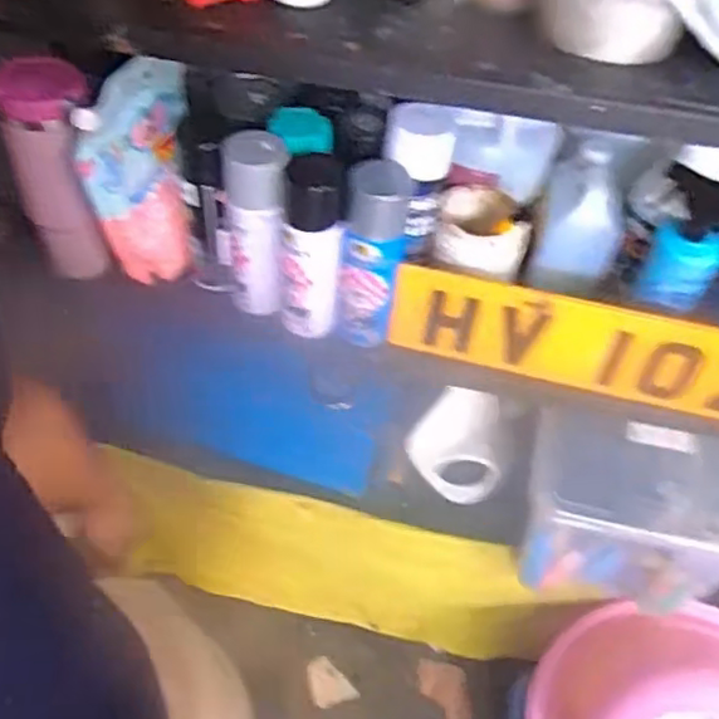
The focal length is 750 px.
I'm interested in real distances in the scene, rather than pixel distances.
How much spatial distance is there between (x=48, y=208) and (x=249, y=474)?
19.12 inches

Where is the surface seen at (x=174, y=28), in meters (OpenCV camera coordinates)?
(-0.145, -0.258, 0.586)

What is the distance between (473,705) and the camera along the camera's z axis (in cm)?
144.9

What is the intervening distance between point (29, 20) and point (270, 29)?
0.604ft

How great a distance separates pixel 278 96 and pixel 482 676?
1.177 metres

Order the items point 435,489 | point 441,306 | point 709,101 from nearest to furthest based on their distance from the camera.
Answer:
point 709,101 < point 441,306 < point 435,489

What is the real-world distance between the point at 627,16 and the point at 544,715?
99.6 cm

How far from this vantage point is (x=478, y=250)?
802 millimetres

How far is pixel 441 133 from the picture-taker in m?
0.730

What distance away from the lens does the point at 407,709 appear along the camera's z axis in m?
1.446

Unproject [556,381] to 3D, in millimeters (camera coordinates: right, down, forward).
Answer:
(221, 25, 849)

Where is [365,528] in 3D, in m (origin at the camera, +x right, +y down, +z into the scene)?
(0.008, 0.258, 1.146)

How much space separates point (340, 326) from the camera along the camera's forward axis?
846mm

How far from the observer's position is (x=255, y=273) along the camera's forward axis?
2.705 ft

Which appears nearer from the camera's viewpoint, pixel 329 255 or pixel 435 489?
pixel 329 255

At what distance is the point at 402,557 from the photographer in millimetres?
1164

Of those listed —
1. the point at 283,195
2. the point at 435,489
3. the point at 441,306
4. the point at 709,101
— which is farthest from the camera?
the point at 435,489

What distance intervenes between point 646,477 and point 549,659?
0.429 m

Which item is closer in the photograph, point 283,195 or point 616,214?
point 283,195

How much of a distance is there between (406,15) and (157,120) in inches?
12.18

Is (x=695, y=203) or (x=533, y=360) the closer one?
(x=695, y=203)

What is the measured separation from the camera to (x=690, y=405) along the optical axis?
0.822m

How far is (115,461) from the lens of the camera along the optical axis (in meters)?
1.109
